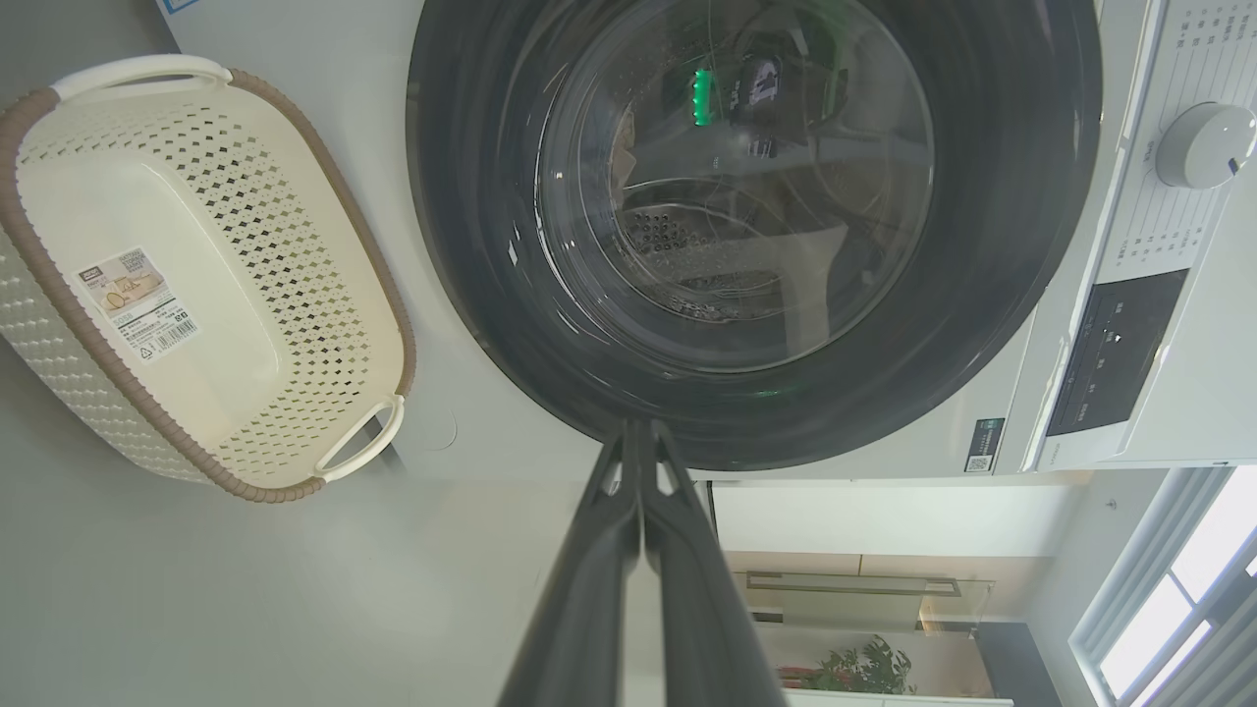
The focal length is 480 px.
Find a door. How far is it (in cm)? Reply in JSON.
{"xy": [471, 246], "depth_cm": 39.2}
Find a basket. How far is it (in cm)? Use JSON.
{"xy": [246, 226], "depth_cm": 41.5}
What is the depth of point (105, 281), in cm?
34.9
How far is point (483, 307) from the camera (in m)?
0.41
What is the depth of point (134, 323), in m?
0.37
